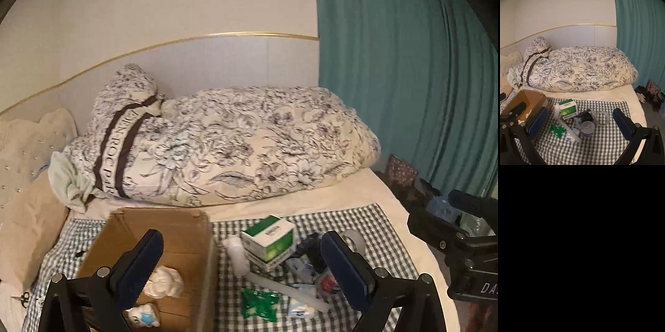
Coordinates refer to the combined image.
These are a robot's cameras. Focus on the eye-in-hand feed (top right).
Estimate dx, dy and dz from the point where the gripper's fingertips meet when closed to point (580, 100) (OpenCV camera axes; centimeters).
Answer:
(-1.5, 8.3, 39.9)

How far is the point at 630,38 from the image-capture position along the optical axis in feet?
3.008

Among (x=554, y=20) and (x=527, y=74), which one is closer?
(x=527, y=74)

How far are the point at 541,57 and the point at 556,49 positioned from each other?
59.2cm

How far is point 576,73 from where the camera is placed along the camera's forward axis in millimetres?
592

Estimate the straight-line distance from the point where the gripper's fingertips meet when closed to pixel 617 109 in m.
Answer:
0.060

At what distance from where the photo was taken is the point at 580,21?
35.44 inches

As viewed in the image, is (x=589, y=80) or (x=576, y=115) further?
(x=589, y=80)

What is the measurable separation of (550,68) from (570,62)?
0.602 feet

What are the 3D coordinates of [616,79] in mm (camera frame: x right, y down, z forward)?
(265, -22, 578)

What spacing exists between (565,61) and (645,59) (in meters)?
1.362

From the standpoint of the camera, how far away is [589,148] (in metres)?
0.267

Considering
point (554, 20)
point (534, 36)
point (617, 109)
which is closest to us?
point (617, 109)

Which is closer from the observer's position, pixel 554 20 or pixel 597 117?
pixel 597 117

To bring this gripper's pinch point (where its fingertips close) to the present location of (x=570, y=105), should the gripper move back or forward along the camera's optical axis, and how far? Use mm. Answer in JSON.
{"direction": "forward", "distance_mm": 263}

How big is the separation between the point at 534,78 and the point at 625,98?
2.408 ft

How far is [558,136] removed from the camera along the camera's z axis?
12.50 inches

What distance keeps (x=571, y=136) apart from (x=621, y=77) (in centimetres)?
54.7

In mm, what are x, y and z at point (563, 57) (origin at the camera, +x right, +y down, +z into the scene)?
(-172, -229, 678)

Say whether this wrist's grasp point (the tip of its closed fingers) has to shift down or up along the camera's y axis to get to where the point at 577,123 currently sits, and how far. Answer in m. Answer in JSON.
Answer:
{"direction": "down", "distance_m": 0.173}

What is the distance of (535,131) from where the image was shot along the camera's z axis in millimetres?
61

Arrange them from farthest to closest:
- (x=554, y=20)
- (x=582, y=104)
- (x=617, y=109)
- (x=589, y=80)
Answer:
(x=554, y=20)
(x=589, y=80)
(x=582, y=104)
(x=617, y=109)

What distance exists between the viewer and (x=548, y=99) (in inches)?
21.41

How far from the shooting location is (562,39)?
1098 millimetres

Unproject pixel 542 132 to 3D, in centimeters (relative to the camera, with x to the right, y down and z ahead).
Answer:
(-22.1, 27.8, 33.0)

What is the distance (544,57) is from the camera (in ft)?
2.467

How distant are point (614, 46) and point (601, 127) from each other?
1.104 meters
